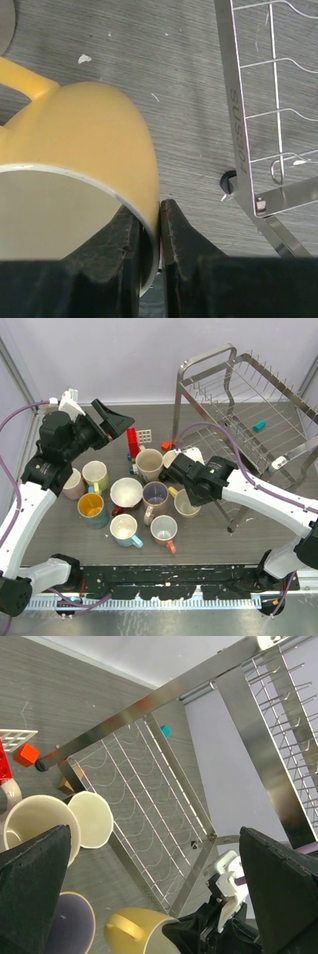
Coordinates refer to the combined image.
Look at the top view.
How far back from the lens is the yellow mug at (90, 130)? Somewhere near 4.8 inches.
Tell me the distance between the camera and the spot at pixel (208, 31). Its depth is about 10.7 inches.
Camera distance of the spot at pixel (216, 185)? I'd estimate 12.9 inches.
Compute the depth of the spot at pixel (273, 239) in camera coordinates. About 9.6 inches from the camera.
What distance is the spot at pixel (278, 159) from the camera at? Its depth is about 13.0 inches.
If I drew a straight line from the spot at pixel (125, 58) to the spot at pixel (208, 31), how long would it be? My estimate is 2.8 inches.
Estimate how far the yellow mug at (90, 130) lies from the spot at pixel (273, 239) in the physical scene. roughly 7.0 inches
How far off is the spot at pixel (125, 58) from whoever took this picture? Maybe 10.6 inches.
